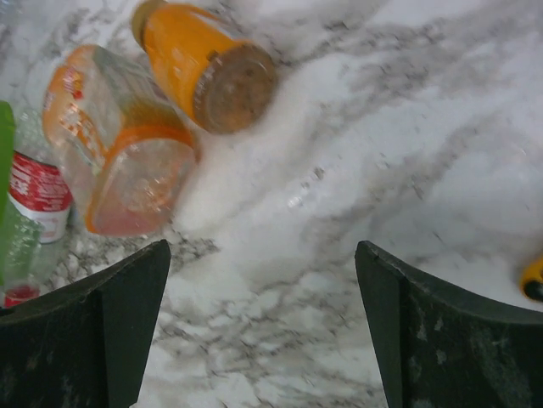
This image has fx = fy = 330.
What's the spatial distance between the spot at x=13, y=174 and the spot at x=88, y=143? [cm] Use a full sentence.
The direct distance between the spot at x=13, y=174 and the spot at x=88, y=143 works out to 10.9cm.
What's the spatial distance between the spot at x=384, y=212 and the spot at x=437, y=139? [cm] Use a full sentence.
The direct distance between the spot at x=384, y=212 and the spot at x=437, y=139 works out to 5.0cm.
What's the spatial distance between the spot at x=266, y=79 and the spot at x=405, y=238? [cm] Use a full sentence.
The direct distance between the spot at x=266, y=79 and the spot at x=405, y=238 works out to 13.1cm.
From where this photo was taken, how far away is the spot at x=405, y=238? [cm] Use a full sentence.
Seen from the camera, the spot at x=405, y=238 lies at a depth of 19.6cm.
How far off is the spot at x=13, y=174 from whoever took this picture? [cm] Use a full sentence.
The estimated depth of the spot at x=13, y=174 from the camera is 32.0cm.
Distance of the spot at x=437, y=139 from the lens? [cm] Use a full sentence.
The range from the camera to the spot at x=437, y=139 is 18.3cm.
